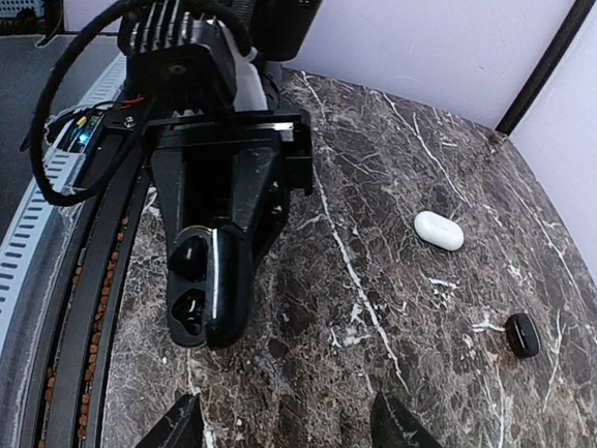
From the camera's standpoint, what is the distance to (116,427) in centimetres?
19.3

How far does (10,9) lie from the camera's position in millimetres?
477

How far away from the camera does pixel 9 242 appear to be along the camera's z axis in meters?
0.24

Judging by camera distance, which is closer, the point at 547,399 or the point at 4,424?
the point at 4,424

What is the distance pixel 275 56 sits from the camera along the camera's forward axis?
8.66 inches

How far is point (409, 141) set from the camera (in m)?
0.54

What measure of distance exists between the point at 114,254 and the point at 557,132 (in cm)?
82.8

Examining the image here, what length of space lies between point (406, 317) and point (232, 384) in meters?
0.17

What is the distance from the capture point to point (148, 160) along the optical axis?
20.2 centimetres

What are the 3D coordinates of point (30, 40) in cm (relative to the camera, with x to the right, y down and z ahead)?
(-48.9, -34.3, 46.3)

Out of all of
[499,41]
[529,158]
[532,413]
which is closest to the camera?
[532,413]

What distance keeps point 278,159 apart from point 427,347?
23.7 centimetres

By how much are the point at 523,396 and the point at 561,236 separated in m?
0.37

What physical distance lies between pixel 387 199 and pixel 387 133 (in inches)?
6.14

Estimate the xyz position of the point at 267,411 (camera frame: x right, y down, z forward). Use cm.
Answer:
(-2.2, 13.7, 23.4)

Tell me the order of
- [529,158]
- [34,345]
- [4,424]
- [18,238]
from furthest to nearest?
[529,158] → [18,238] → [34,345] → [4,424]

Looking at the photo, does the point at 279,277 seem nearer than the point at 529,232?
Yes

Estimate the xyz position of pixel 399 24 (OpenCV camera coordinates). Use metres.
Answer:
(0.194, -0.378, 0.583)

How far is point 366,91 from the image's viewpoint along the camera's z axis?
61.8 cm

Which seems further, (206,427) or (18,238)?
(18,238)

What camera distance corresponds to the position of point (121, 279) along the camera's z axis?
265 millimetres

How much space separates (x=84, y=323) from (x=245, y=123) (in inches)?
7.61

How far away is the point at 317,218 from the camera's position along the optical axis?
37.2cm
